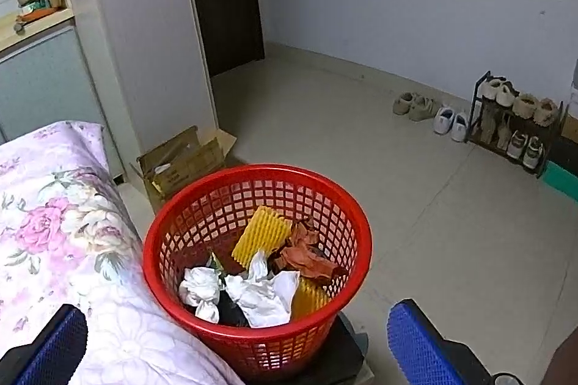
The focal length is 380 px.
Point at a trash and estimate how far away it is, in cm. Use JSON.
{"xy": [259, 294], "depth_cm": 35.7}
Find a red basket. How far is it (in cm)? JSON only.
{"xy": [204, 220], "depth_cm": 41.9}
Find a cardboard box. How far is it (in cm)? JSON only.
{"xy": [184, 159], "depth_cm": 121.0}
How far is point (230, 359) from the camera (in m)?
0.337
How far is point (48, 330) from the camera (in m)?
0.088
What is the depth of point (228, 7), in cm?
217.0
